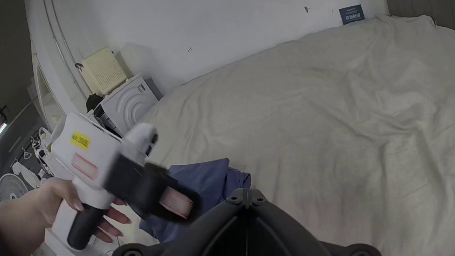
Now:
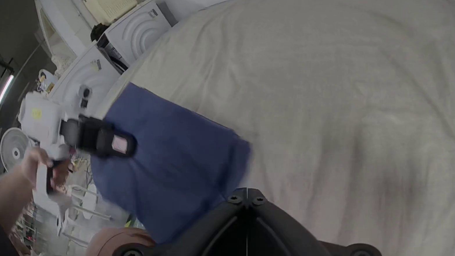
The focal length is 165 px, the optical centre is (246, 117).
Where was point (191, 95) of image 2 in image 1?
[178, 154]
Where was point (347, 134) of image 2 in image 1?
[273, 158]
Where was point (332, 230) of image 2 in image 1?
hidden
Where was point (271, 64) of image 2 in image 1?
[229, 126]
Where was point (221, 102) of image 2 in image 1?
[198, 156]
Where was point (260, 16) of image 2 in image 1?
[226, 89]
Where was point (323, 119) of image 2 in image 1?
[259, 153]
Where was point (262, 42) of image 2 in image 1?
[225, 111]
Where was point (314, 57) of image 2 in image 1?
[256, 115]
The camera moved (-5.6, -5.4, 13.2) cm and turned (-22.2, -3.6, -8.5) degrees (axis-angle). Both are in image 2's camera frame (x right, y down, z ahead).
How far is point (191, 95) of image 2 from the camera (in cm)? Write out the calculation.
Same point in image 1: (178, 154)
Lens distortion: too large to triangulate
Depth ≈ 34.5 cm
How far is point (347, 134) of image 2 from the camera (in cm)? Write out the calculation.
Same point in image 1: (273, 158)
Lens distortion: too large to triangulate
Depth ≈ 17.8 cm
